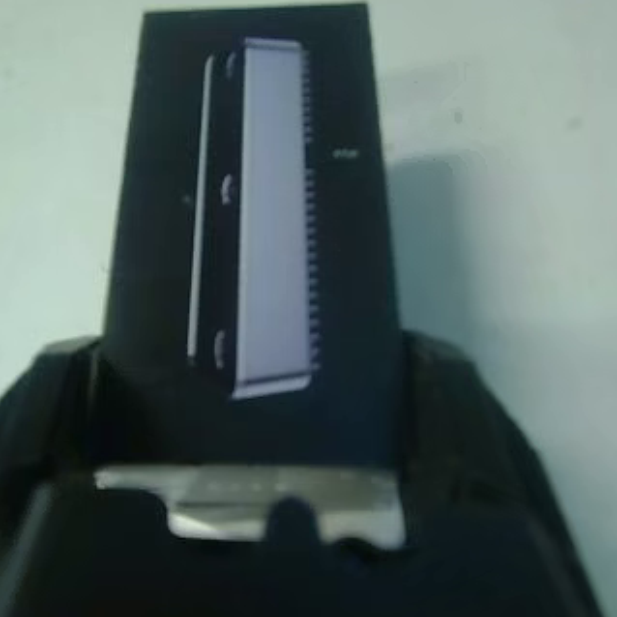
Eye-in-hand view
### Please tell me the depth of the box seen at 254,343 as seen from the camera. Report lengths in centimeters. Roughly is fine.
10 cm.

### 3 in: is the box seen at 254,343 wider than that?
No.

